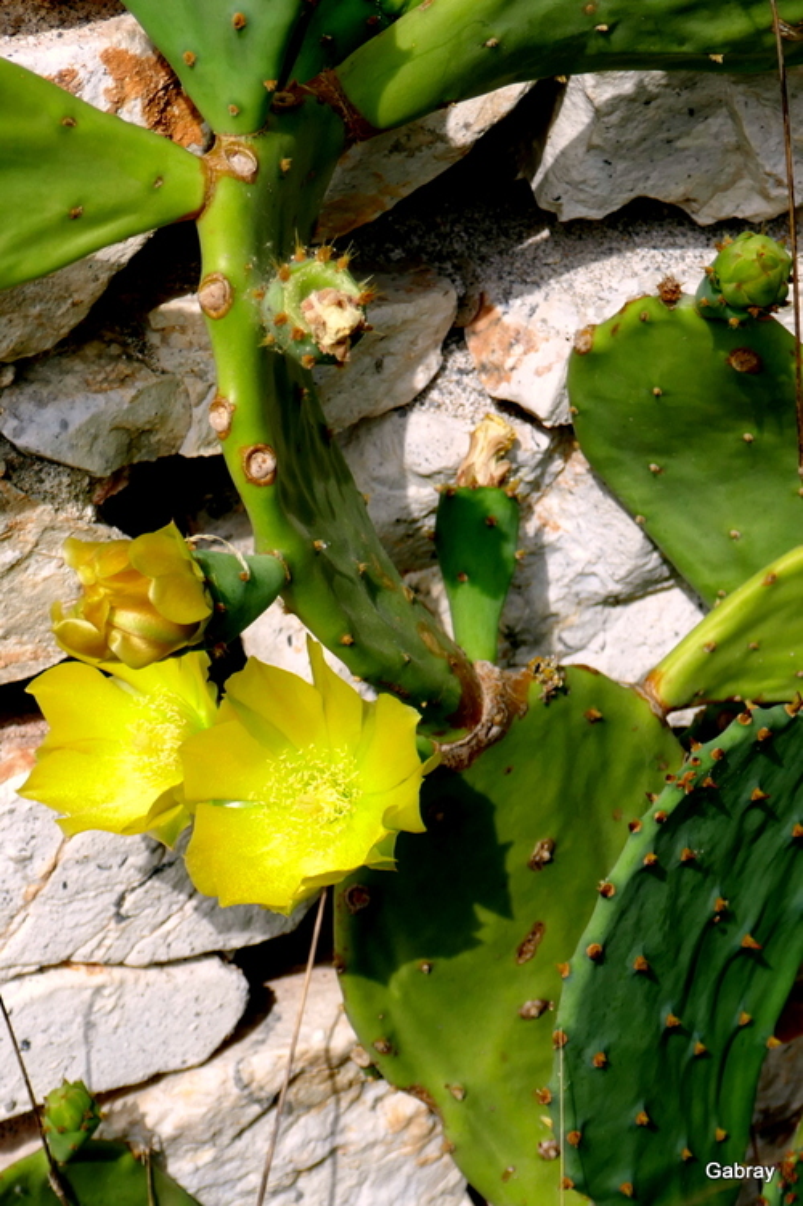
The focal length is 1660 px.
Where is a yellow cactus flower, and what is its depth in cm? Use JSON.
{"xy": [297, 787], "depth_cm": 52.2}
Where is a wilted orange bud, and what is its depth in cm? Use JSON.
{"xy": [132, 599], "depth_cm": 44.7}
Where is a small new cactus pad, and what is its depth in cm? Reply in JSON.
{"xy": [477, 540], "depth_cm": 59.3}
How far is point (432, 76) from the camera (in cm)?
50.4
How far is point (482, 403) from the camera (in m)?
0.652
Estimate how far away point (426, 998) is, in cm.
56.9
